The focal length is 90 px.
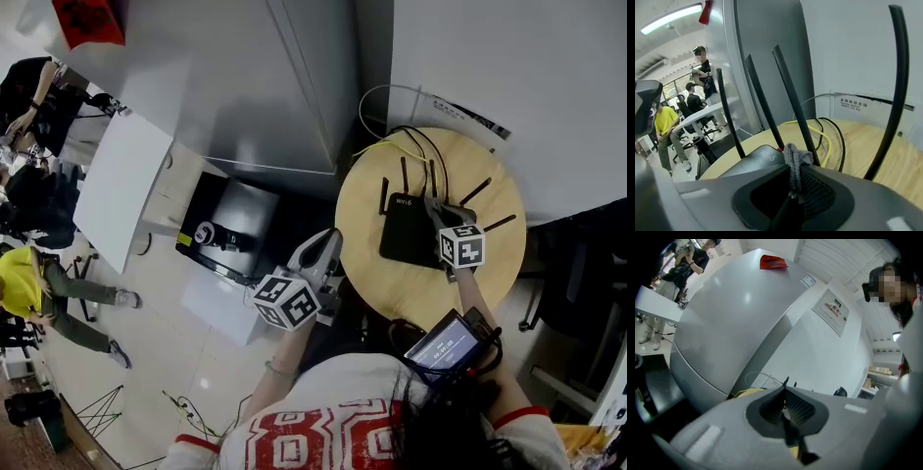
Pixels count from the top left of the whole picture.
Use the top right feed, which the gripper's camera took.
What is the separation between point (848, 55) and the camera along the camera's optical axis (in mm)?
219

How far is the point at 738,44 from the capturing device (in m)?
0.27

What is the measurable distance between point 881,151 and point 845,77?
0.30m

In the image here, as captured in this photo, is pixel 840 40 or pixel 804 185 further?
pixel 840 40

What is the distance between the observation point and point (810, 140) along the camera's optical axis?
12.0cm

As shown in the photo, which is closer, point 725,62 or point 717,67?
point 725,62

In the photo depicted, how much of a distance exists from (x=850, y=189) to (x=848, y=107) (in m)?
0.32

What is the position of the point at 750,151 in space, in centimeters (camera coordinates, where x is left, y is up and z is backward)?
(8.2, -9.8, -25.2)

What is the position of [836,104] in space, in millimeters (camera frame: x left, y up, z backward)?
(-225, 46, -323)

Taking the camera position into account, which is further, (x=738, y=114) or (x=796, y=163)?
(x=738, y=114)

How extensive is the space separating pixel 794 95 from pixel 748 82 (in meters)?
0.27

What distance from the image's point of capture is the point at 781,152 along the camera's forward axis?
16.2 centimetres

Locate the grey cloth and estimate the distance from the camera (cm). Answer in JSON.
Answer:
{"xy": [793, 165], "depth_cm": 9.6}

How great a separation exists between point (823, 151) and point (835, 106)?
0.753ft

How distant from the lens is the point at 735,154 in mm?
251

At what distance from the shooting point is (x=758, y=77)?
354 millimetres

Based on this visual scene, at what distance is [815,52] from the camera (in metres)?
0.32

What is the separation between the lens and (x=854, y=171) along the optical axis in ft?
0.38
